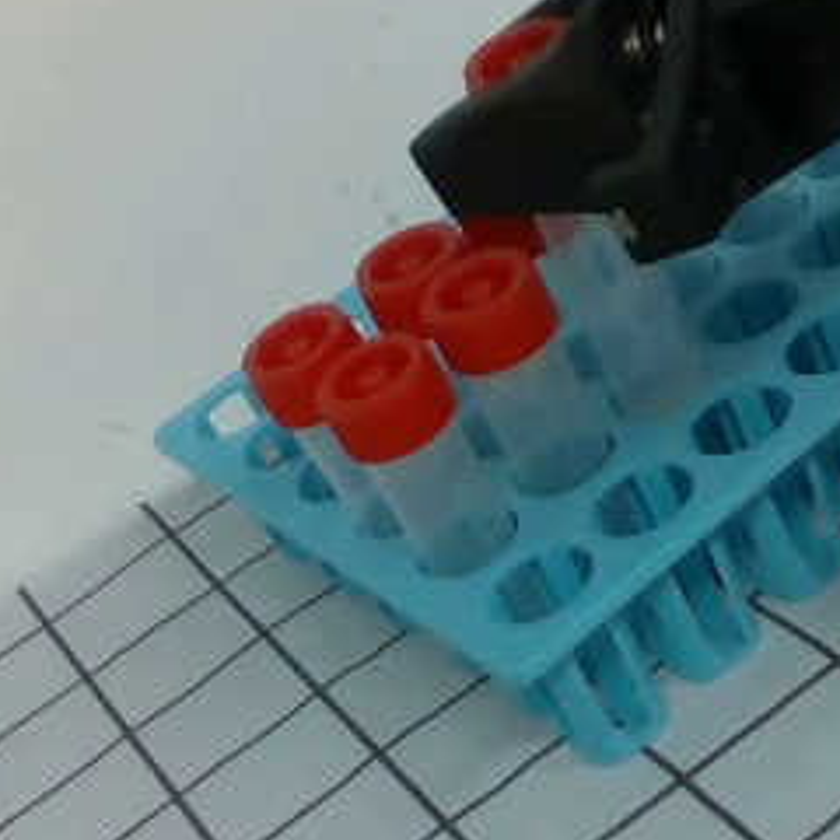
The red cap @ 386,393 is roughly 2.9 centimeters across.
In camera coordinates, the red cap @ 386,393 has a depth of 48.1 centimeters.
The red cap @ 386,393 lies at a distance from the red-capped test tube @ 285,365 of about 4.7 centimeters.
